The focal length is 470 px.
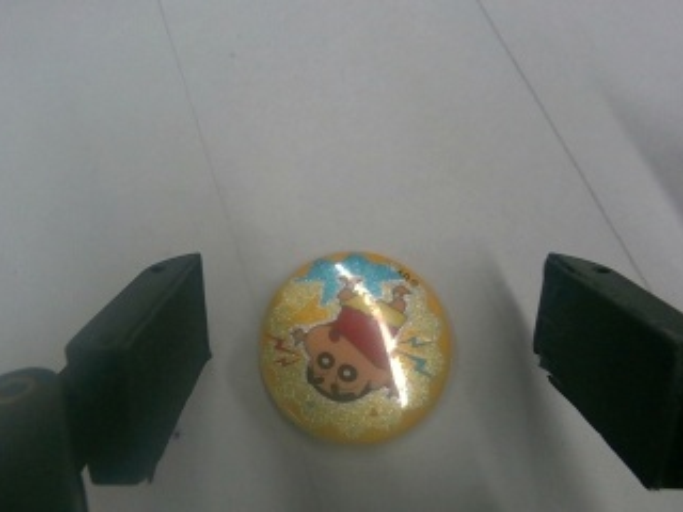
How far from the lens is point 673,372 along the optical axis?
0.202ft

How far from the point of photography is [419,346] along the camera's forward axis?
0.347ft

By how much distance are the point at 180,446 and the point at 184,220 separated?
0.183ft

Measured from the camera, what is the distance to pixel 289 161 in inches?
4.98

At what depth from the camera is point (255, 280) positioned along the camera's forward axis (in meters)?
0.117

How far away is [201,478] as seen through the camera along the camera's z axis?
0.104 m

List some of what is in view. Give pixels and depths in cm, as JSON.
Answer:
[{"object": "round domed badge", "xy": [355, 346], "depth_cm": 10.5}]

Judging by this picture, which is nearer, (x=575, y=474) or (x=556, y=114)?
(x=575, y=474)

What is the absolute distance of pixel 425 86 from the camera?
0.133 metres

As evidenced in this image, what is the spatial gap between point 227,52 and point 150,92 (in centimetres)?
2.6

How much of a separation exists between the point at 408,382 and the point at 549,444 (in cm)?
3.5

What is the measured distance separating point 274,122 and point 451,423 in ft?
0.298

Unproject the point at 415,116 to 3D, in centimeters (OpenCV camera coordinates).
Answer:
(2.0, -3.9, 13.0)

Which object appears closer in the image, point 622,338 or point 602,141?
point 622,338

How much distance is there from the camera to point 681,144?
4.99 inches

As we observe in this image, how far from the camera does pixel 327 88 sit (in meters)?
0.133

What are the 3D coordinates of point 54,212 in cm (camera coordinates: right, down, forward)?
(-7.7, -1.2, 12.3)

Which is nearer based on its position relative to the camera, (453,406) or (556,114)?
(453,406)
